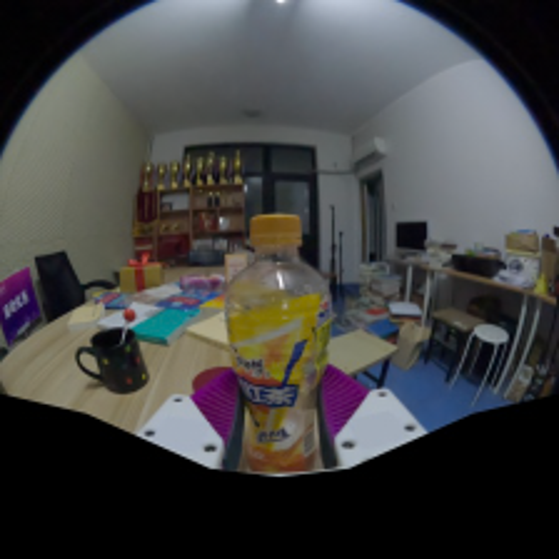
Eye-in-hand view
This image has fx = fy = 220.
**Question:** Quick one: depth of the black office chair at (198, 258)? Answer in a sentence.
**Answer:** It's roughly 2.38 m from the lens.

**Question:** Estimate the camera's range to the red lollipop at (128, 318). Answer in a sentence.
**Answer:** It's 0.30 m away.

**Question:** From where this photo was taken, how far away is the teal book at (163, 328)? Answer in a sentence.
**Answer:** It's 0.44 m away.

